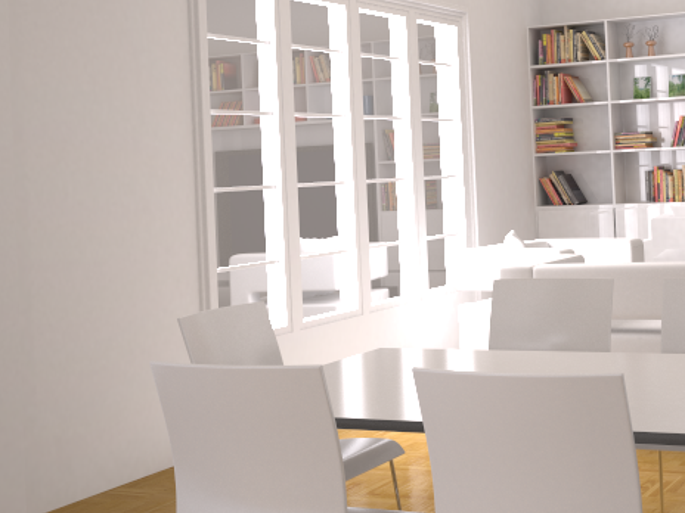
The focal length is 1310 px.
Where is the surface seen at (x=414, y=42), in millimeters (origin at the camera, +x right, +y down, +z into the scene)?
(475, -1434, 8658)

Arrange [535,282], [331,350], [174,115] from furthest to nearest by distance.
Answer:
1. [331,350]
2. [174,115]
3. [535,282]

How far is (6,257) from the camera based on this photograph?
5.21 m

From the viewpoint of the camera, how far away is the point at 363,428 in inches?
134

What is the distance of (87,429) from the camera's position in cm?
590

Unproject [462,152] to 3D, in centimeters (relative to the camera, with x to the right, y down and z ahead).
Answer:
(86, -74, 932)

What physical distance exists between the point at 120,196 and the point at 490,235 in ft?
13.8

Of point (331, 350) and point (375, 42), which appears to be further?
point (375, 42)

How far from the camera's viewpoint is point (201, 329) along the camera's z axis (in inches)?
168

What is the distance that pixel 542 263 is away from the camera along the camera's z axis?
6.65 metres

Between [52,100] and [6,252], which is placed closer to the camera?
[6,252]

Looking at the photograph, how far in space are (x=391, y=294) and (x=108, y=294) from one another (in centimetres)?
280

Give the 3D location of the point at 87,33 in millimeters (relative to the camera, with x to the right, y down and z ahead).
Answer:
(-1131, -998, 5871)

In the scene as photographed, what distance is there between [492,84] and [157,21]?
13.2 feet

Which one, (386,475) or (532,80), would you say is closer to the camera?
(386,475)

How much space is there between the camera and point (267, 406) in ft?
9.99

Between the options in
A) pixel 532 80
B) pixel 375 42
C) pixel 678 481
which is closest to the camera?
pixel 678 481

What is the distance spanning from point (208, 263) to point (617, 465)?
4105 millimetres

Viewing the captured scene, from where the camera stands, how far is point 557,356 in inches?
169

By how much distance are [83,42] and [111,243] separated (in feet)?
3.00

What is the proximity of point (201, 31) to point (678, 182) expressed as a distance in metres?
4.75

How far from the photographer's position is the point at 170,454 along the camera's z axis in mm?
6399

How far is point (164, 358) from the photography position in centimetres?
636
